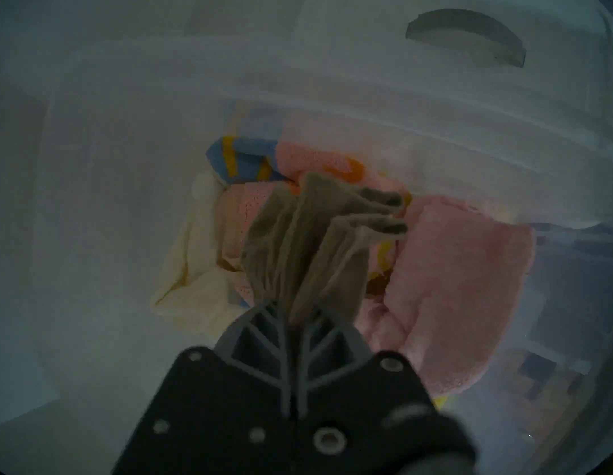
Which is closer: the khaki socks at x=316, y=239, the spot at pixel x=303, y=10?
The khaki socks at x=316, y=239, by the look of it.
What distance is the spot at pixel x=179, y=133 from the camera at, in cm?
Roughly 41.1 centimetres.
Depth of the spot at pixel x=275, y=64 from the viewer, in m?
The camera is 0.342 metres from the spot at pixel x=275, y=64.
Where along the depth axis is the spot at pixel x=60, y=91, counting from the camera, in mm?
Its depth is about 262 millimetres.
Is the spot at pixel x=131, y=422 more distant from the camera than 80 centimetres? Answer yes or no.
no
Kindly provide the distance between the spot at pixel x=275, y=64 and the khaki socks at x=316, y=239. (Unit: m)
I get 0.337 metres.
